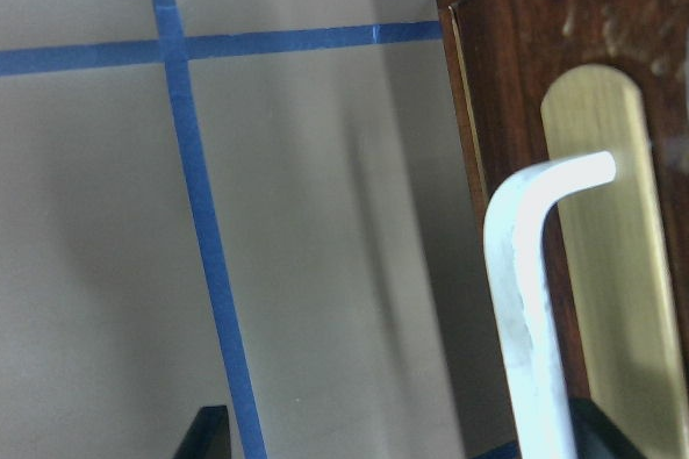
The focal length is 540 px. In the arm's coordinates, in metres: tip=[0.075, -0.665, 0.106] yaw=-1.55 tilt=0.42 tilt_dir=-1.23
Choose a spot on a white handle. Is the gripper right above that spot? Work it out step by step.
White handle: pixel (519, 289)
Spot straight below the gripper: (288, 345)
Error right in the image ≈ 0.017 m
Error up in the image ≈ 0.040 m
Image right, in the arm's axes = (cos(yaw), sin(yaw)) = (cos(-1.55), sin(-1.55)) = (0.021, -1.000)
Image up, in the arm's axes = (-sin(yaw), cos(yaw)) = (1.000, 0.021)
Move = error right × image right + error up × image up = 0.017 × (0.021, -1.000) + 0.040 × (1.000, 0.021) = (0.040, -0.016) m
New position = tip + move = (0.075, -0.665) + (0.040, -0.016) = (0.115, -0.681) m
Distance to move = √(0.040² + (-0.016)²) = 0.043 m
Lined up (within 0.02 m)? 0.043 ≥ 0.02, so no
